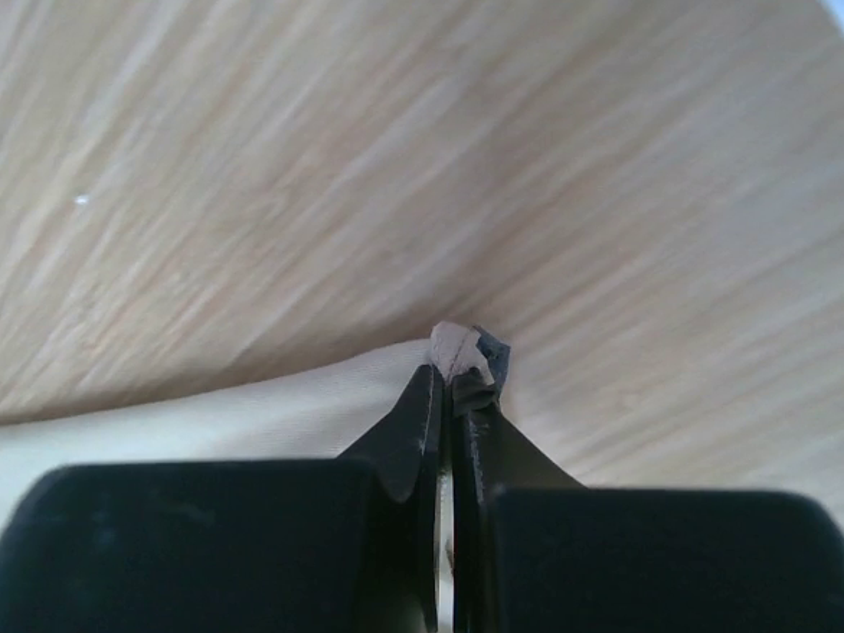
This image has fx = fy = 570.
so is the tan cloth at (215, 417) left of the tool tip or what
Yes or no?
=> yes
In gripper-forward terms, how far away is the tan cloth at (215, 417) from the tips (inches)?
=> 0.7 in
